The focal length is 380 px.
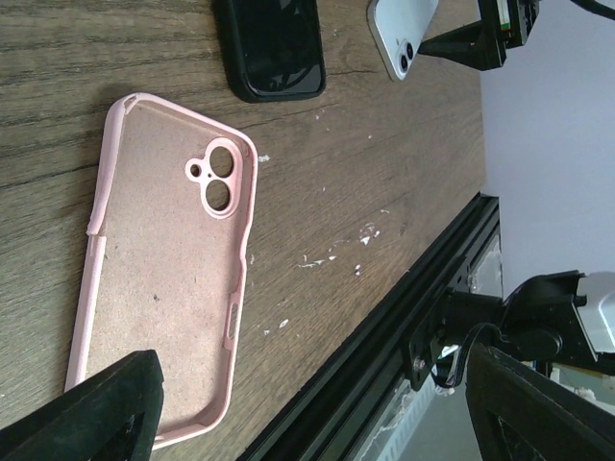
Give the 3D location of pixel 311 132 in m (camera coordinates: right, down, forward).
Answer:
(0.000, -0.069, 0.257)

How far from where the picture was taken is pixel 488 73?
590 mm

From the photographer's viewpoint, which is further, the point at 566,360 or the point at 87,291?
the point at 566,360

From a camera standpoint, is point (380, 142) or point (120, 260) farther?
point (380, 142)

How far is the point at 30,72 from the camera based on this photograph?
0.133 meters

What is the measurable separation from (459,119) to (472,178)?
0.097m

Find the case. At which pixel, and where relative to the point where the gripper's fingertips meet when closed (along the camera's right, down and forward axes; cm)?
[163,287], offset (-6.8, -1.0, 7.8)

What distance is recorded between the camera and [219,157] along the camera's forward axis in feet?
0.649

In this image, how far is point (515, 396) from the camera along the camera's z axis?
0.072 m

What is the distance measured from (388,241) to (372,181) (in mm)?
62

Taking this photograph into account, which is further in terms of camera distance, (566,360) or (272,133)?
(566,360)

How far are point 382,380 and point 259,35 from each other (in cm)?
30.2

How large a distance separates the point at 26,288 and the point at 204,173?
88 millimetres

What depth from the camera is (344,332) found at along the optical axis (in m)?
0.301

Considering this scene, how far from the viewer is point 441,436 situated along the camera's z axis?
48.3 cm

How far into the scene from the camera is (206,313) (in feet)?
0.625

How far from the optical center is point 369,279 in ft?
1.074

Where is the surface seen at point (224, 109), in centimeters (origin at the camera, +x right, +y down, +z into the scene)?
(-4.6, -6.6, 19.9)
